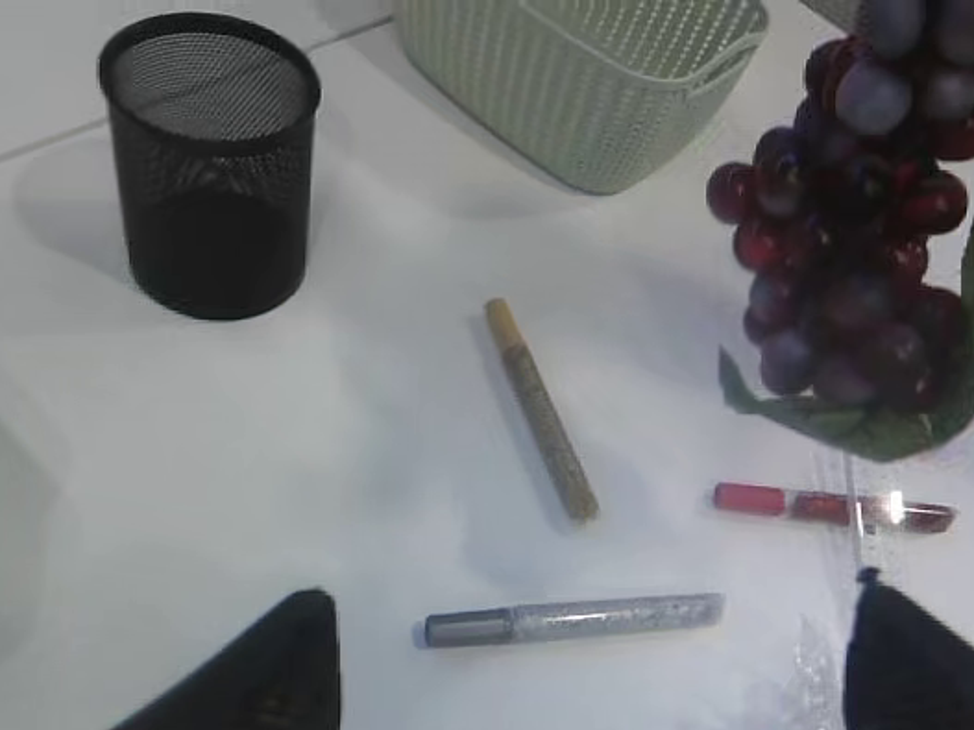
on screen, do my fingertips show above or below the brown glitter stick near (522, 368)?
below
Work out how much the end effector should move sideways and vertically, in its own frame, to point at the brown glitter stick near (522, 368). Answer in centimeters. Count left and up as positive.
(3.2, -6.6)
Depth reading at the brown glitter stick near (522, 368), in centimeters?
44.2
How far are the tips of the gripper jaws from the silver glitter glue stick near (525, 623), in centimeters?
25.4
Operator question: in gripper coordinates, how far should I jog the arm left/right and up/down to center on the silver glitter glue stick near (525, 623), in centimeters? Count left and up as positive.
(2.5, -13.9)
